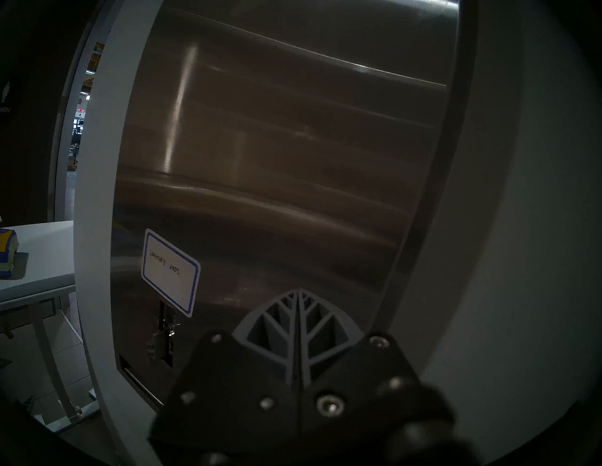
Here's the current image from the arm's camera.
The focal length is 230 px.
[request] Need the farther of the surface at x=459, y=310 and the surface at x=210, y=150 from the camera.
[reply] the surface at x=210, y=150
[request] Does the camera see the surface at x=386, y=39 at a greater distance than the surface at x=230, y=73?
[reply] no
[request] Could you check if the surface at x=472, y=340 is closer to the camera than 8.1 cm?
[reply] no
